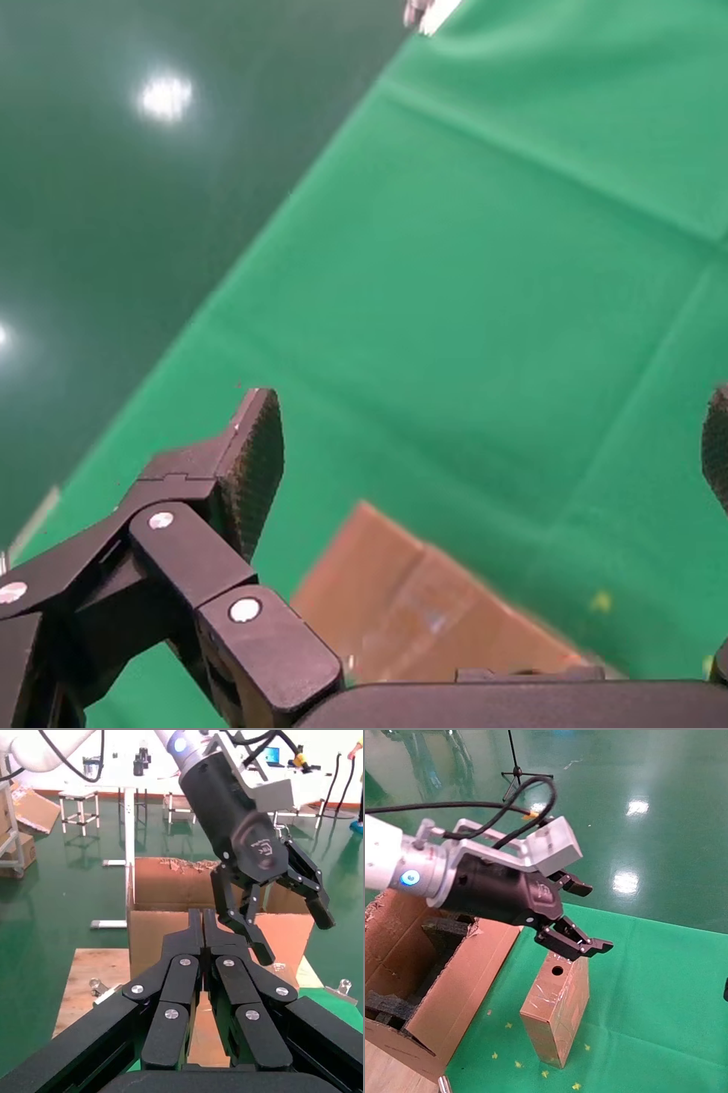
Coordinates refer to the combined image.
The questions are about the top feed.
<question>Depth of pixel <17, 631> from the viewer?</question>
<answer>8.9 cm</answer>
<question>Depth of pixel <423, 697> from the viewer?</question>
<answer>7.0 cm</answer>
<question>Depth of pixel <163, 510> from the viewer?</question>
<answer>11.3 cm</answer>
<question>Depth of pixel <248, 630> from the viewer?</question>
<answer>8.5 cm</answer>
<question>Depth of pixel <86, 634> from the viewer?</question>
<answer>10.1 cm</answer>
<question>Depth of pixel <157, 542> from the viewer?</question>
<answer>10.4 cm</answer>
